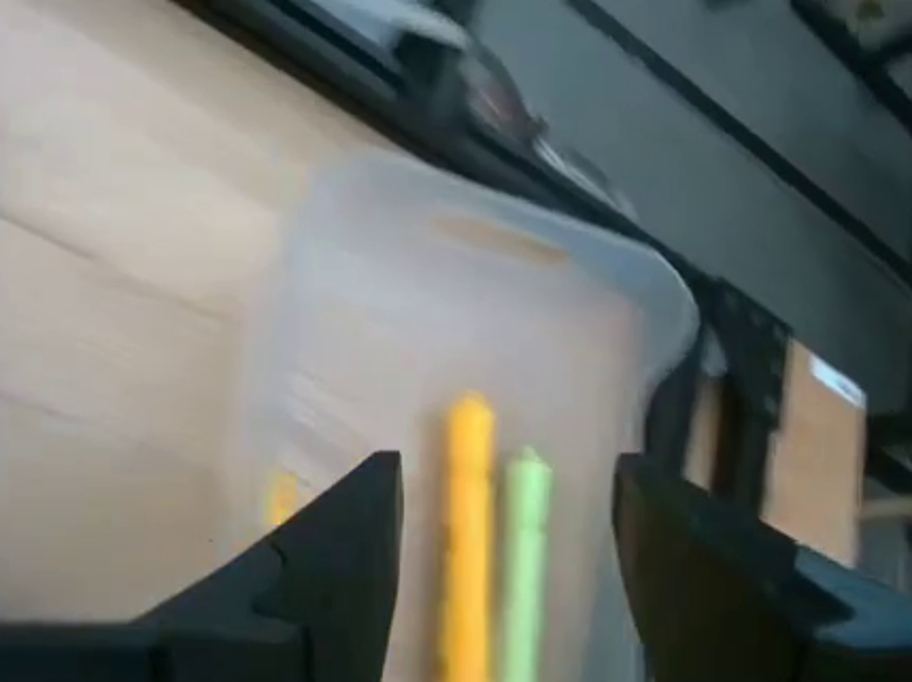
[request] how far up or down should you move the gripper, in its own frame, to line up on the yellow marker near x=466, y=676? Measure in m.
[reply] down by 0.120 metres
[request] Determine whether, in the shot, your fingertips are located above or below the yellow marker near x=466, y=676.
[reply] above
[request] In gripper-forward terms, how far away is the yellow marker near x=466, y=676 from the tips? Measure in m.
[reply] 0.088 metres
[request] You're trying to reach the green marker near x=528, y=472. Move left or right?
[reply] right
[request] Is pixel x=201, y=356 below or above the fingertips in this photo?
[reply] above
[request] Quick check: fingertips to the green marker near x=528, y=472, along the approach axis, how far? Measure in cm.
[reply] 13.6 centimetres
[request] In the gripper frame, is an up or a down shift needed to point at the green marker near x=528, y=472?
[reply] down
